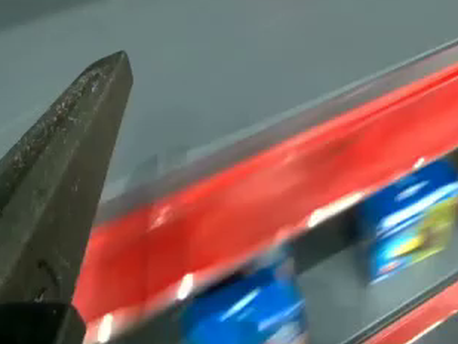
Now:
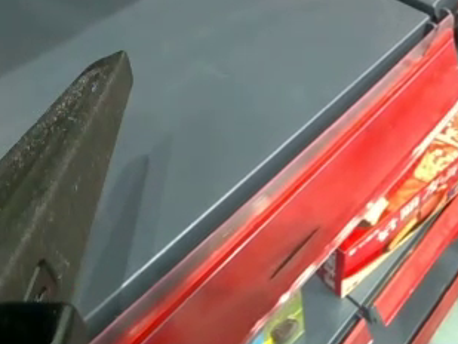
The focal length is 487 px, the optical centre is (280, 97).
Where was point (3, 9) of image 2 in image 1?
out of view
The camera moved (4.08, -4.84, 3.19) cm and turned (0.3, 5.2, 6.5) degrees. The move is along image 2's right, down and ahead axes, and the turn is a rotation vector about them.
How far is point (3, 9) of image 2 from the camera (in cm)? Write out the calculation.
Match in image 1: out of view, so can't triangulate
Depth: about 26.0 cm
